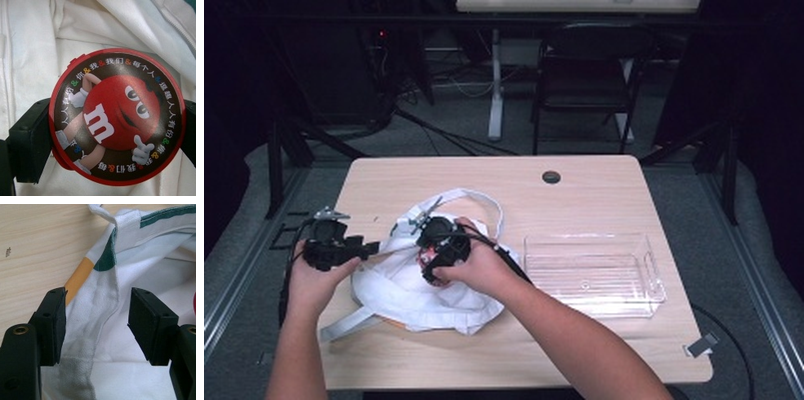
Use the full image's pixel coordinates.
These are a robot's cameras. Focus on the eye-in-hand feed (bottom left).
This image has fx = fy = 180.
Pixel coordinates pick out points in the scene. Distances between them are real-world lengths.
Operator: How far from the point at <113, 335> is the point at <40, 214>?
Robot: 205mm
Operator: Tell me how far into the scene the point at <50, 217> sits, measured from the camera.
Robot: 260mm
Operator: how far away is the point at <77, 213> from the camera in this shot
Robot: 272mm
Operator: Depth of the point at <104, 300> from the viewer?
Robot: 141mm
Operator: Which is at less depth: the point at <159, 290> or the point at <113, 335>?
Robot: the point at <113, 335>
